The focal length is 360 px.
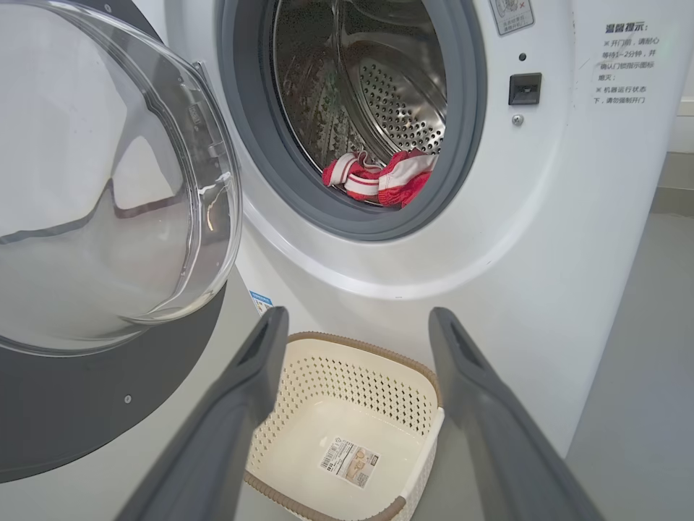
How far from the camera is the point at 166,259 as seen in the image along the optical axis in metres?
0.302

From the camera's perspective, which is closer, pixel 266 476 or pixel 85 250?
pixel 85 250

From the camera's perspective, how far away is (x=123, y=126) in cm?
26.4

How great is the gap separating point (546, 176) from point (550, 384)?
0.230 metres

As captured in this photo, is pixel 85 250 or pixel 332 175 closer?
pixel 85 250

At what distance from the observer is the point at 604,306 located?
29.1 cm

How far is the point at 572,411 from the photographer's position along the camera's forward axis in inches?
14.79

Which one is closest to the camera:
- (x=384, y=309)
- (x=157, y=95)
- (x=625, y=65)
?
(x=625, y=65)

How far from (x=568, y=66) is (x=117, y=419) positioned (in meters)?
0.449

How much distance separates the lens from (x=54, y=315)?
245 millimetres

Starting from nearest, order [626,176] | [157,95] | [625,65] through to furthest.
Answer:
1. [625,65]
2. [626,176]
3. [157,95]

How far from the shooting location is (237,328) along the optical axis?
807 mm

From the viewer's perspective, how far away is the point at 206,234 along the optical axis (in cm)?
33.1

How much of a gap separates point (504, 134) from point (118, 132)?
0.976 ft

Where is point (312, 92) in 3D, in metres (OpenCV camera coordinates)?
(-0.055, -0.271, 0.574)

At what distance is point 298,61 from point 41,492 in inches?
31.65

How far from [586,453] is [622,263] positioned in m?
0.327

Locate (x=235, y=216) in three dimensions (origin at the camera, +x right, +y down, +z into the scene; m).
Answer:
(-0.112, -0.043, 0.355)

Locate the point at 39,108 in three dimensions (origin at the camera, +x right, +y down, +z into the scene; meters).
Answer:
(-0.202, -0.099, 0.224)

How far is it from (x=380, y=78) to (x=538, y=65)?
0.413 metres

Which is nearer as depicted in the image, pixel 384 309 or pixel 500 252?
pixel 500 252

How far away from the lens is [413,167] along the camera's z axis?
0.435 metres

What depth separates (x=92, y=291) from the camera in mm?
257
